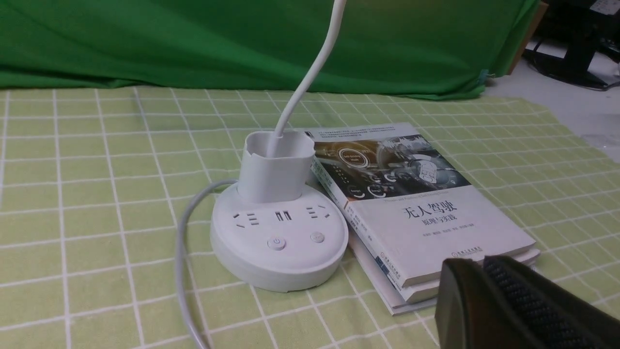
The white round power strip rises 34 millimeters from the table.
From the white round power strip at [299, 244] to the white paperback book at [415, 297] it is 115 millimeters.
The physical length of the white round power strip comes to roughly 127 millimeters.
